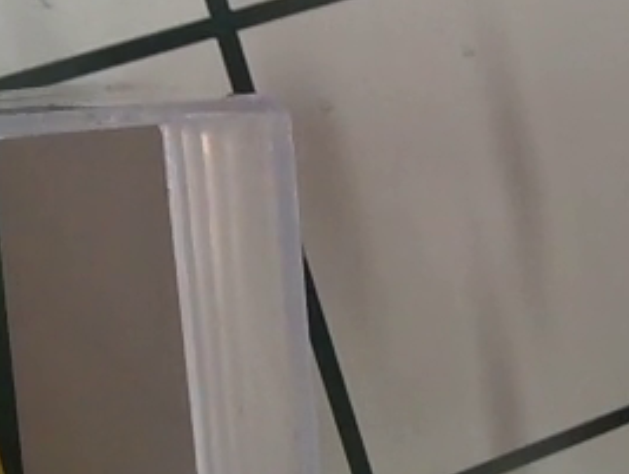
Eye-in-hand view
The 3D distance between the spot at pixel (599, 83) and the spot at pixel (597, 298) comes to 0.04 metres.
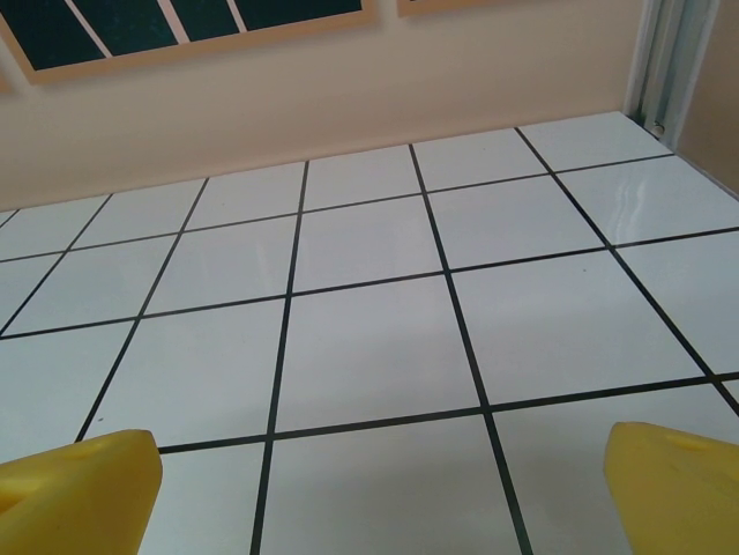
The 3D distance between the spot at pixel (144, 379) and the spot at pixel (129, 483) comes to 0.19 metres.
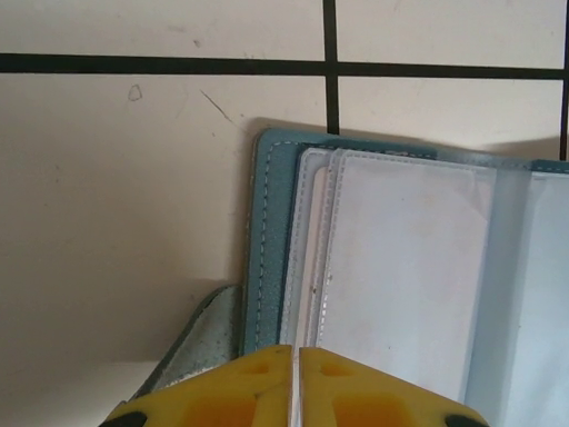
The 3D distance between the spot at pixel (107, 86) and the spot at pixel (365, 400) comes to 0.08 metres.
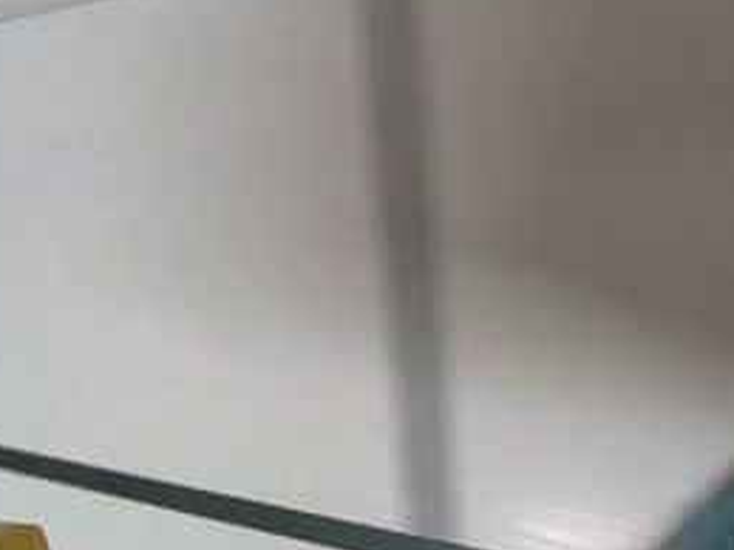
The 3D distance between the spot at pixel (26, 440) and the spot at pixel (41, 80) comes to 0.06 metres.
